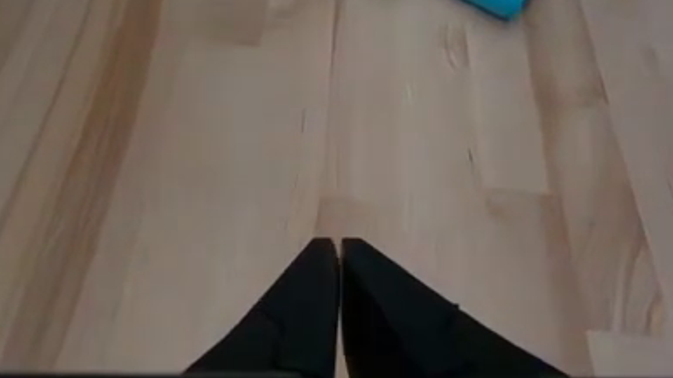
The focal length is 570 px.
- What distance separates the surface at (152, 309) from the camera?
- approx. 26.5 cm
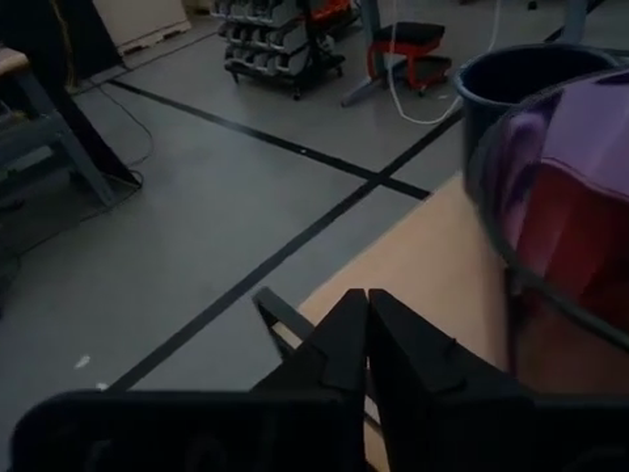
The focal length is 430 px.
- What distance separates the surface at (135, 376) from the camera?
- approx. 147.7 cm
